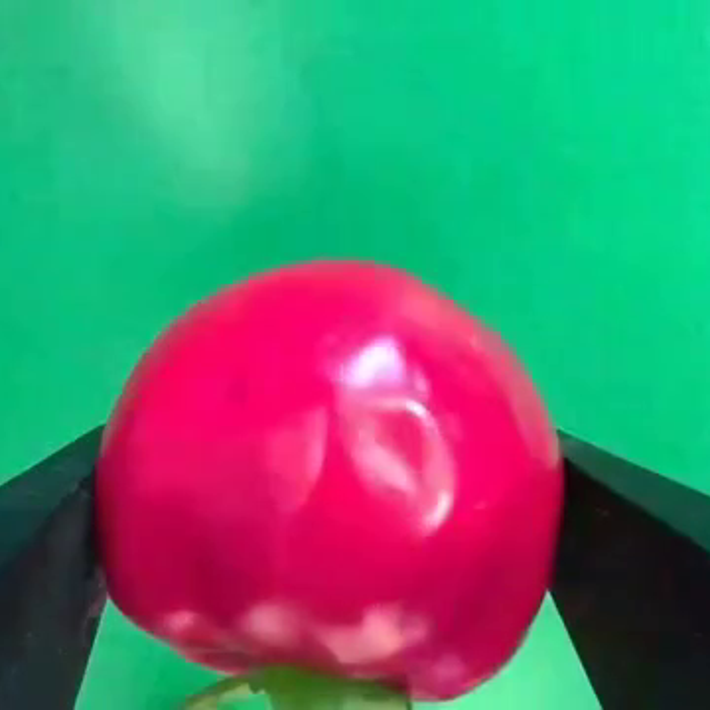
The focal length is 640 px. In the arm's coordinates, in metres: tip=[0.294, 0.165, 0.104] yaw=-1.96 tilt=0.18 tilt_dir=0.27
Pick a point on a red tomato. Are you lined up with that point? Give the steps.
Red tomato: at (330, 470)
Spot straight below the gripper: (341, 464)
Error right in the image ~ -0.001 m
Error up in the image ~ 0.010 m
Image right, in the arm's axes = (cos(yaw), sin(yaw)) = (cos(-1.96), sin(-1.96)) = (-0.379, -0.925)
Image up, in the arm's axes = (-sin(yaw), cos(yaw)) = (0.925, -0.379)
Move = error right * image right + error up * image up = -0.001 * (-0.379, -0.925) + 0.010 * (0.925, -0.379) = (0.010, -0.003) m
Goal = tip + move = (0.294, 0.165) + (0.010, -0.003) = (0.304, 0.162) m
Distance to move = sqrt(0.010**2 + (-0.003)**2) = 0.010 m
Lined up (within 0.02 m)? 0.010 < 0.02, so yes
